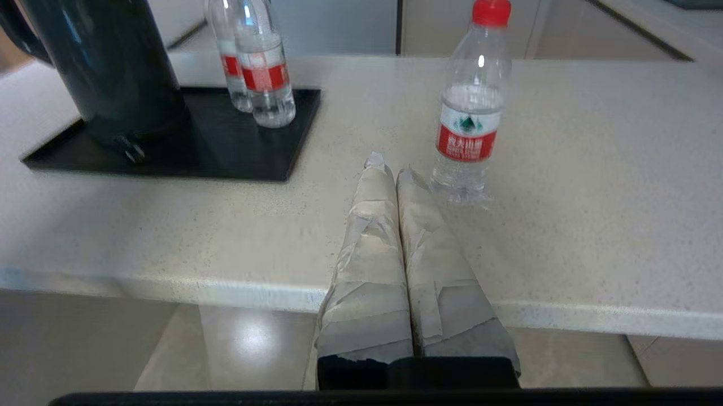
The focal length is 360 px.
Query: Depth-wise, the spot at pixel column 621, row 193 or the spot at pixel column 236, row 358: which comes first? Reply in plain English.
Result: The nearer to the camera, of the spot at pixel column 621, row 193 and the spot at pixel column 236, row 358, is the spot at pixel column 621, row 193.
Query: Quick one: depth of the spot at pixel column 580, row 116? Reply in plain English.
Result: The camera is separated from the spot at pixel column 580, row 116 by 56.1 cm.
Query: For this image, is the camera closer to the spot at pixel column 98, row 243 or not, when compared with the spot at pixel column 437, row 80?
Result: Yes.
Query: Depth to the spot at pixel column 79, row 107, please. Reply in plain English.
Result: The camera sees the spot at pixel column 79, row 107 at a depth of 49.5 cm.
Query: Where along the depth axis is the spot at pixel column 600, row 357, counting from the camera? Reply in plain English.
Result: From where the picture was taken, the spot at pixel column 600, row 357 is about 114.9 cm away.
